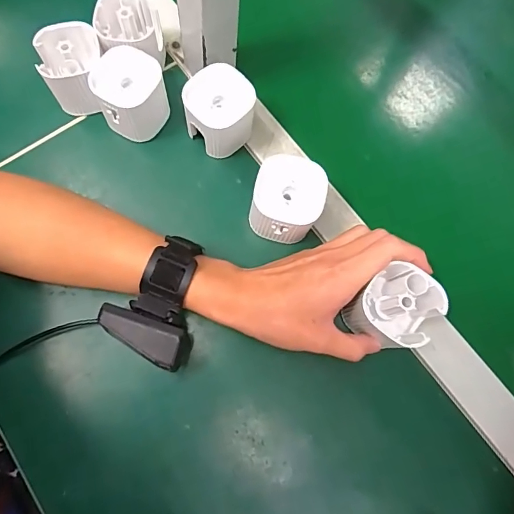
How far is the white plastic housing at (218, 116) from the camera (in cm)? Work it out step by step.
Endpoints: (218, 63), (218, 159)
Physical size ≈ 8.6 cm
Size in the image = 159 − 63 = 96 px
Focal length ≈ 430 px
Distance = focal length × physical size ÷ size in the image = 430 × 8.6 ÷ 96 = 38.5 cm
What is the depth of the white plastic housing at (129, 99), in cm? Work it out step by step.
Endpoints: (130, 46), (130, 141)
Physical size ≈ 8.6 cm
Size in the image = 141 − 46 = 95 px
Distance = focal length × physical size ÷ size in the image = 430 × 8.6 ÷ 95 = 38.9 cm
